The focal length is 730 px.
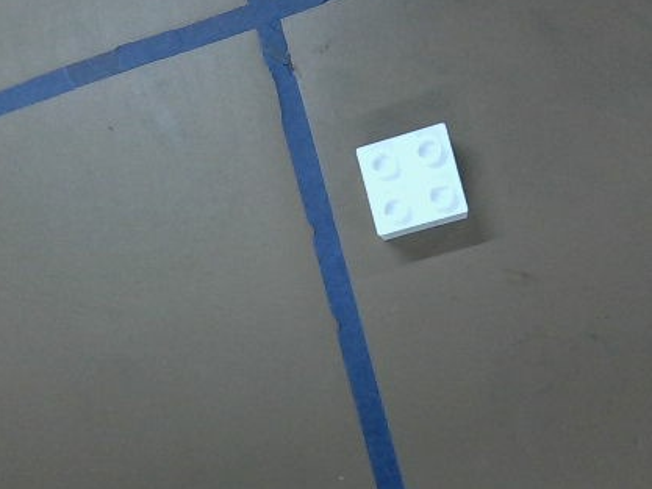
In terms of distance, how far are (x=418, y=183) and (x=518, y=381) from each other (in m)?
0.079

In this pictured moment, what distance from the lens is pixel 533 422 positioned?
253mm

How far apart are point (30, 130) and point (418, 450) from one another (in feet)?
0.653

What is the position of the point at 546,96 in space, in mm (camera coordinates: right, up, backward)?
(78, 53, -261)

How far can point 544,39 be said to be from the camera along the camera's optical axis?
0.263 metres

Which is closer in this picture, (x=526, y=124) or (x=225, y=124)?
(x=526, y=124)

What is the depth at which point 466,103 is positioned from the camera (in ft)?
0.873

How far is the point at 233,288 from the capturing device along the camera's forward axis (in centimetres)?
27.8

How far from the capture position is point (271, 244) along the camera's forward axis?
276mm

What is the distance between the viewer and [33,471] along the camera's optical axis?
28.7 cm

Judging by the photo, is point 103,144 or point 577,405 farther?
point 103,144

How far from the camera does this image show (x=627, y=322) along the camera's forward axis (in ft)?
0.821

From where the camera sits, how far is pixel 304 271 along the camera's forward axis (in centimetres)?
27.3

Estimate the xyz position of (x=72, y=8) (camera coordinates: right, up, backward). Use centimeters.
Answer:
(-10.2, 9.5, -29.8)

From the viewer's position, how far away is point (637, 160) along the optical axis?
0.254 metres

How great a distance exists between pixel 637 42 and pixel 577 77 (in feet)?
0.074

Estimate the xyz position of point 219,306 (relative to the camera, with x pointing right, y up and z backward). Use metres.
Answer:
(-0.041, -0.024, -0.278)

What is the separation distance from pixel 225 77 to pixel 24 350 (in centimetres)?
13.6

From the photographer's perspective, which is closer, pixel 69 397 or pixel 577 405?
pixel 577 405

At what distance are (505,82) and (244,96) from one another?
0.319 ft

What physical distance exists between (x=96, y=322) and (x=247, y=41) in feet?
0.410
